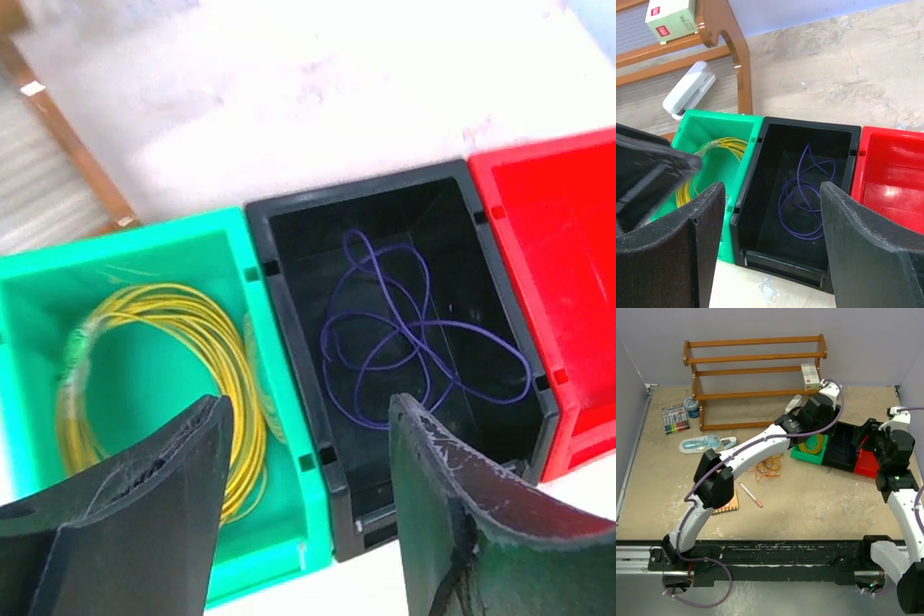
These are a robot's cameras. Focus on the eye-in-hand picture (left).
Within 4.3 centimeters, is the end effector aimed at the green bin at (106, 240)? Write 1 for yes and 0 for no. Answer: 0
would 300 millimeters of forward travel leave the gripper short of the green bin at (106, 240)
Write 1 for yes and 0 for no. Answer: 0
